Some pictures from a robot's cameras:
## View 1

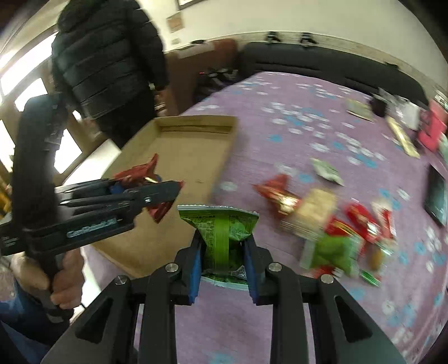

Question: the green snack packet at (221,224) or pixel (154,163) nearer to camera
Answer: The green snack packet at (221,224) is nearer the lens.

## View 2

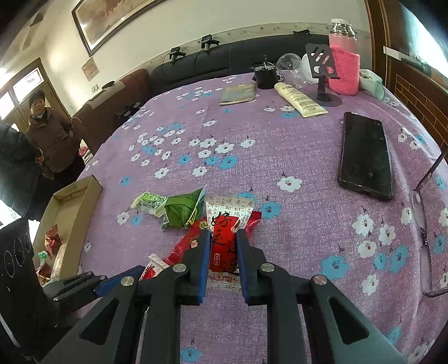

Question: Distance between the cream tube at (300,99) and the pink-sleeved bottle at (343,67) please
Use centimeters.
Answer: I'd say 14.7 cm.

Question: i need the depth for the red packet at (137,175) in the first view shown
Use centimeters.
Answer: 14.7 cm.

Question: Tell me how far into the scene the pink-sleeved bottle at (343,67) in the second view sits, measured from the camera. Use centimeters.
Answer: About 22.3 cm from the camera.

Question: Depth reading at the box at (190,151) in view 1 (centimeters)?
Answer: Depth: 31.5 cm.

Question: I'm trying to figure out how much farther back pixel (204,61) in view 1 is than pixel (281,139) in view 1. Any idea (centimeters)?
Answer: Around 89.1 cm, I think.

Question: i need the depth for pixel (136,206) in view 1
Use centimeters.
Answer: It's 11.0 cm away.

